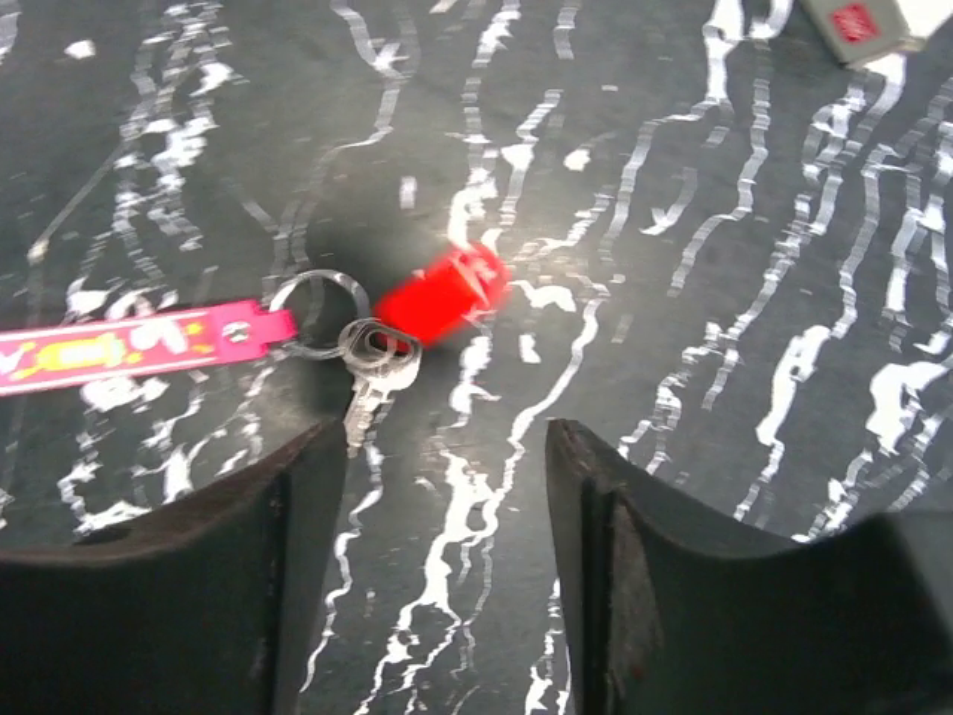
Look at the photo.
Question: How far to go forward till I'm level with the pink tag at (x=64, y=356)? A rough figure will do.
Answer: 4 centimeters

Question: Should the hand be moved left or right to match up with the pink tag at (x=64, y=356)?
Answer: Left

